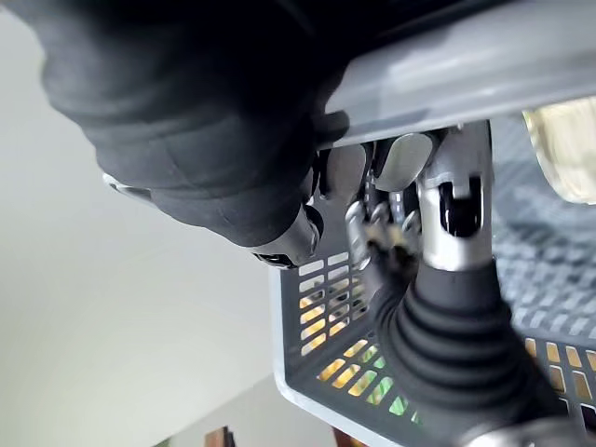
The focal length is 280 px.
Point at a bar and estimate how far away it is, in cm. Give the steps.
Pixel: (485, 65)
Endpoints: (454, 23), (474, 119)
Size in the image = sqrt((474 - 454)^2 + (119 - 23)^2) = 98 px
Physical size ≈ 2.1 cm
Distance = focal length * physical size / size in the image = 280 * 2.1 / 98 = 6.0 cm
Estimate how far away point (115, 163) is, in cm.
6.5
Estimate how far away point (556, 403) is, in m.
0.126
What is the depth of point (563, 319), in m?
0.248
